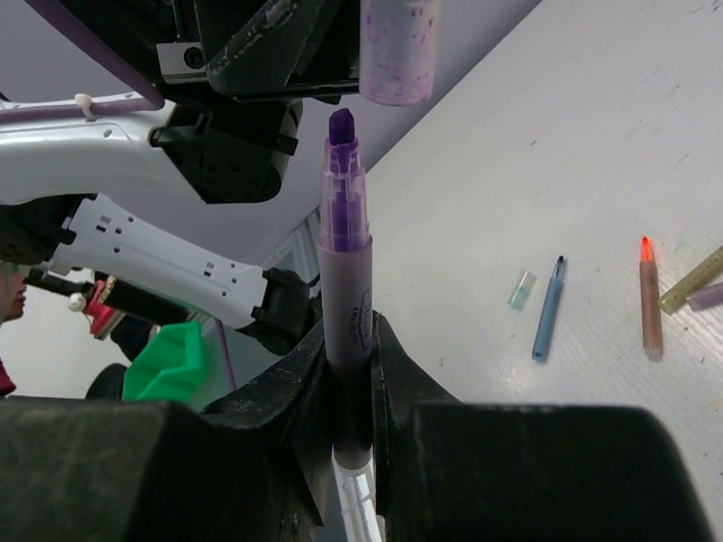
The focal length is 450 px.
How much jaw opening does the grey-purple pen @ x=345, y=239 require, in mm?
11 millimeters

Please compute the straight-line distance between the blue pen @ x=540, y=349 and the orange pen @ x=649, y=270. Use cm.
11.2 centimeters

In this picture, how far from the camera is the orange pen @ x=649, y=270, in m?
0.371 meters

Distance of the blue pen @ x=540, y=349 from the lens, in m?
0.404 meters

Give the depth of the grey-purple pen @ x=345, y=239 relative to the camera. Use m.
0.089 meters

